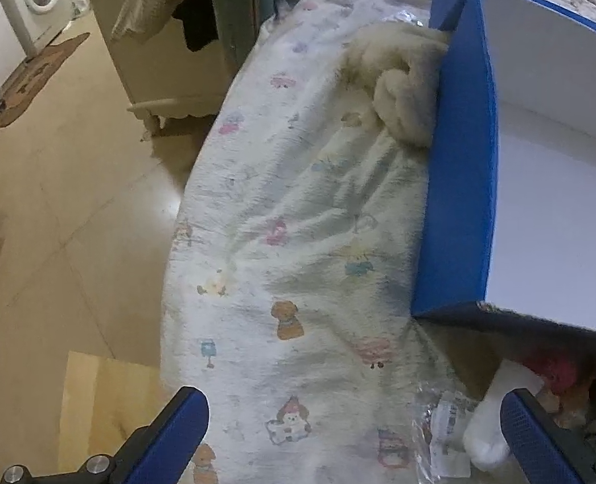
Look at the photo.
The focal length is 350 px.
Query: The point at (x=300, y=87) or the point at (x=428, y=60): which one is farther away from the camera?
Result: point at (x=300, y=87)
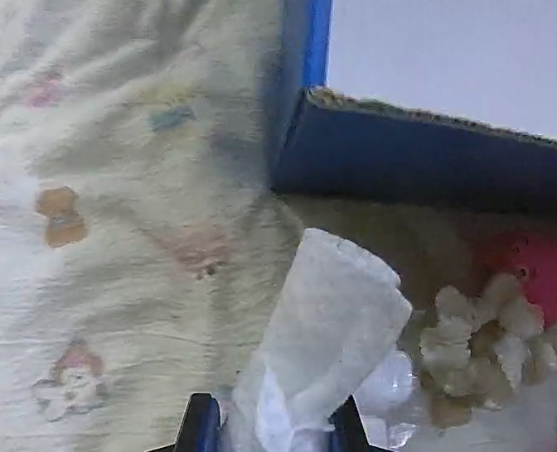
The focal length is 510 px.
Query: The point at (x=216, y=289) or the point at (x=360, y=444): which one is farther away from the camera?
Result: point at (x=216, y=289)
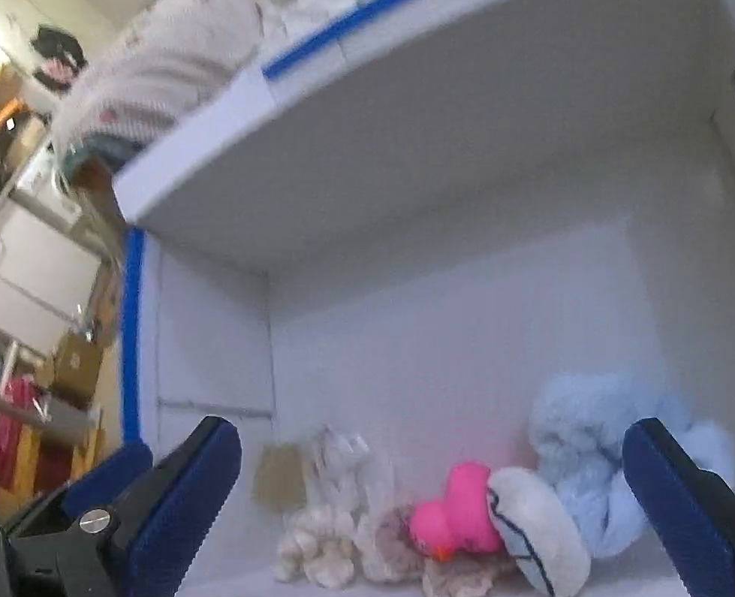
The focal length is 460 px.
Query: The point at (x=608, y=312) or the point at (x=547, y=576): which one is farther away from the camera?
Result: point at (x=608, y=312)
